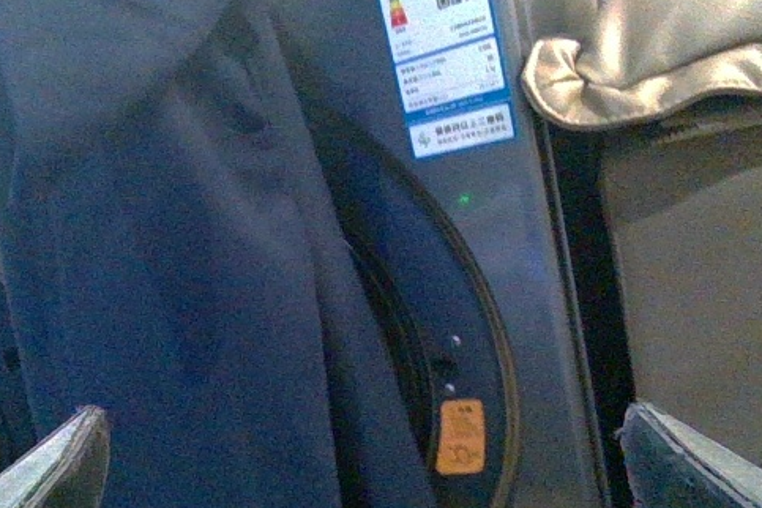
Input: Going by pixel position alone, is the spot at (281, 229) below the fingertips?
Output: no
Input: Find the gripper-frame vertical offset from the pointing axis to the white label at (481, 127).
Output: down by 1.4 inches
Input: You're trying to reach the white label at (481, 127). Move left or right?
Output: right
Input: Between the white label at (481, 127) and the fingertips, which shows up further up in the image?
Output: the white label at (481, 127)
